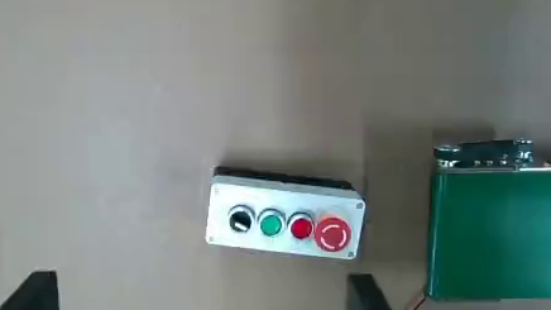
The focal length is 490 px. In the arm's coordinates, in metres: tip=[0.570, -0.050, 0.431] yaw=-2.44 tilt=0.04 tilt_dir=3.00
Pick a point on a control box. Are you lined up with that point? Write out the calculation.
Control box: at (262, 210)
Going straight down, the gripper lands at: (222, 108)
Gap right in the image ≈ 0.043 m
Gap up in the image ≈ -0.104 m
Image right, in the arm's axes = (cos(yaw), sin(yaw)) = (cos(-2.44), sin(-2.44)) = (-0.764, -0.645)
Image up, in the arm's axes = (-sin(yaw), cos(yaw)) = (0.645, -0.764)
Move = gap right × image right + gap up × image up = 0.043 × (-0.764, -0.645) + (-0.104) × (0.645, -0.764) = (-0.100, 0.052) m
New position = tip + move = (0.570, -0.050) + (-0.100, 0.052) = (0.470, 0.002) m
Length of the move = √((-0.100)² + 0.052²) = 0.113 m
Lined up (within 0.02 m)? 0.113 ≥ 0.02, so no
